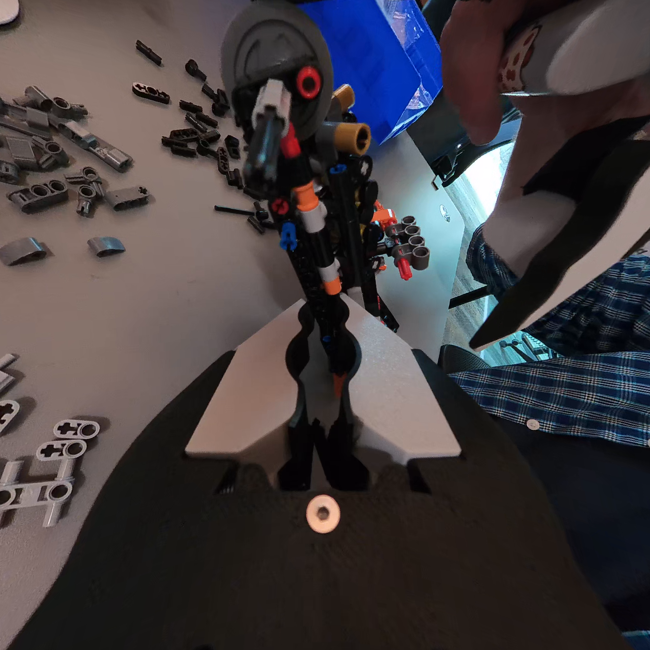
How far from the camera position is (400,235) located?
0.436ft

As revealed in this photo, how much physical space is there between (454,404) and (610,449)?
10.74 inches

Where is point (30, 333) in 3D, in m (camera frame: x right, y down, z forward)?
(-0.134, 0.004, 0.124)

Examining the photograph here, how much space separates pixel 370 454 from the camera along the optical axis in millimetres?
69

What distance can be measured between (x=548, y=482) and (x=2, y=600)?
34.1 centimetres

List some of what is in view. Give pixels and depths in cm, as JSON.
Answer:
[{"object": "lego assembly", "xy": [316, 246], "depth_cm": 9.5}, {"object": "grey disc", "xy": [278, 45], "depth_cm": 6.4}]

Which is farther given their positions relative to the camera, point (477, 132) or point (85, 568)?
point (477, 132)

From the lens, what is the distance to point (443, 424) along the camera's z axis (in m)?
0.069

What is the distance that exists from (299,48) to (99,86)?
0.200m

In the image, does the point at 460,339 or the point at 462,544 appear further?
the point at 460,339

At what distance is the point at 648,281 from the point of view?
278mm

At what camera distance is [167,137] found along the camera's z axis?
19.2 centimetres

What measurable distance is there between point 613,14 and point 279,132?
10.5 centimetres

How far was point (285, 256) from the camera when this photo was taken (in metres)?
0.236

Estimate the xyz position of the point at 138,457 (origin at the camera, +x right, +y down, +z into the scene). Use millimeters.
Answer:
(-42, 30, 62)

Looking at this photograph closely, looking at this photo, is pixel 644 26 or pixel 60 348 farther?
pixel 60 348

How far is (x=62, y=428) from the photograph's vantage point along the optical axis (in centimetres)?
11.8

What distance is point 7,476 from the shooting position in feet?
0.344
